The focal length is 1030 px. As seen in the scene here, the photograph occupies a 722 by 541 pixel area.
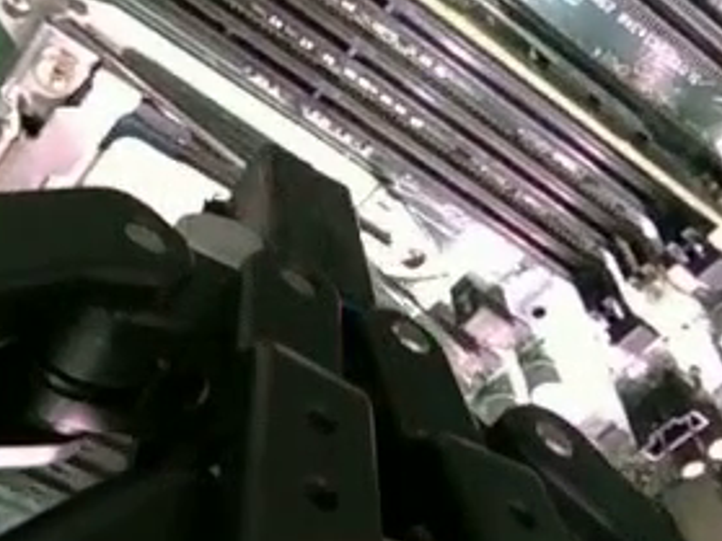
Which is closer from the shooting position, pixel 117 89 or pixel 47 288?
pixel 47 288

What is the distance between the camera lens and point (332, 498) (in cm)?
8.6

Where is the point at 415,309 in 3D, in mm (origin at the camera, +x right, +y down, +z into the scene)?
(11, 8, 226)

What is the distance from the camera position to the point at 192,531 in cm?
8.4

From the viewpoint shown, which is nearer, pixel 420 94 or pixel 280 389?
pixel 280 389

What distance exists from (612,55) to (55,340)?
0.421 ft

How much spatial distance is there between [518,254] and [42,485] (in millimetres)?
133

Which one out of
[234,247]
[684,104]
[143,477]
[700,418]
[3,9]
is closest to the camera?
[143,477]

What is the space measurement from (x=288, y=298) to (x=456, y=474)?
0.097 feet

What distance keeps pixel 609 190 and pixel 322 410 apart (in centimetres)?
12.9

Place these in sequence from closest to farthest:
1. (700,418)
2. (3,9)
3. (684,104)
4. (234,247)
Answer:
(234,247) → (3,9) → (684,104) → (700,418)

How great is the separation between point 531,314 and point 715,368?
4.6cm

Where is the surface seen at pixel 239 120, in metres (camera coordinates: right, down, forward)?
(-0.023, -0.028, 0.194)

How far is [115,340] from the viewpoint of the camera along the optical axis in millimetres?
106

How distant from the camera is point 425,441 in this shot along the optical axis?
0.106 m

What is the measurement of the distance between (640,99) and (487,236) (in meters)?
0.040

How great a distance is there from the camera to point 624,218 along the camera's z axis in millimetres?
216

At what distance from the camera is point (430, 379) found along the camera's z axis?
0.123 meters

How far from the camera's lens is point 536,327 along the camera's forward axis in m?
0.232

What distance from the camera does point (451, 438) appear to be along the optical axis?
0.346ft

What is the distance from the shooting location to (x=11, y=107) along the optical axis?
0.606ft

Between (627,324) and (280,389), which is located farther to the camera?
(627,324)

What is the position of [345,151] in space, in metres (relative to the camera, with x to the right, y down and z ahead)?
(-0.003, -0.023, 0.201)
